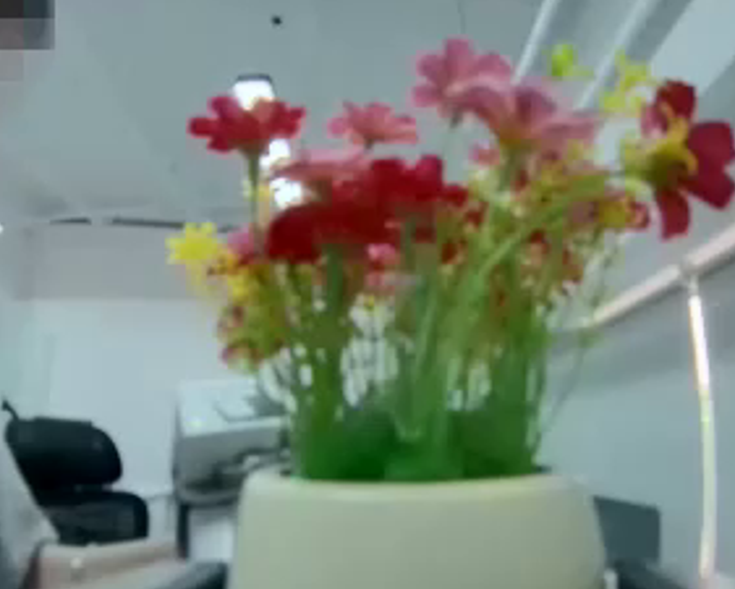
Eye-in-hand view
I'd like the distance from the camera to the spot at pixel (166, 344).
3.9 meters
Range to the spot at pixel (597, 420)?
1.5 meters
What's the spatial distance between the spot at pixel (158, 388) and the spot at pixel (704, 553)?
4.4 meters
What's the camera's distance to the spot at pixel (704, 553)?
0.7 meters
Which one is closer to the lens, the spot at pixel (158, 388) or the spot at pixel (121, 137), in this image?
The spot at pixel (121, 137)
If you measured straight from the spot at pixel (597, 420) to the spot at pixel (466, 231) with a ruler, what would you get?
1.8 meters
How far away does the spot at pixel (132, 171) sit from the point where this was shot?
3.3 meters
